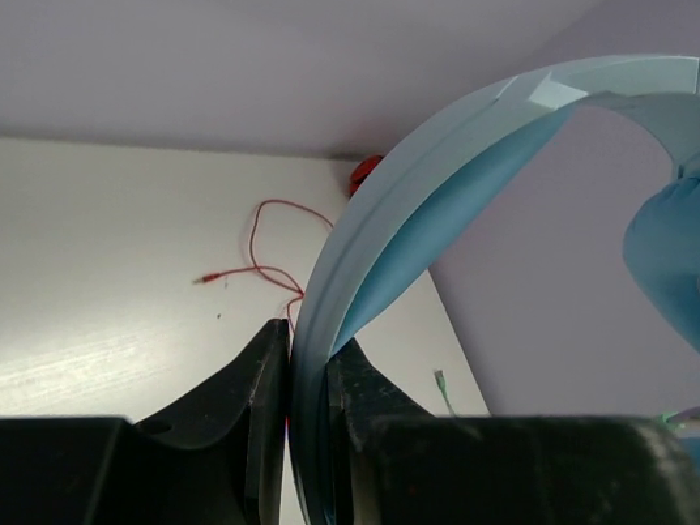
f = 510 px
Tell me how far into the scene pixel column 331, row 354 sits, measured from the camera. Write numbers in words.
one hundred twelve millimetres

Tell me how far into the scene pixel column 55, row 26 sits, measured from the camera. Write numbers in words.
four hundred thirteen millimetres

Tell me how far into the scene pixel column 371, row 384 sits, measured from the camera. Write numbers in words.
ninety-five millimetres

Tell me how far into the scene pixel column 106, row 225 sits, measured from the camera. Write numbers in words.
five hundred thirty-nine millimetres

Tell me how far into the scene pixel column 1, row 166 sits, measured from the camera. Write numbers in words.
four hundred eighty-six millimetres

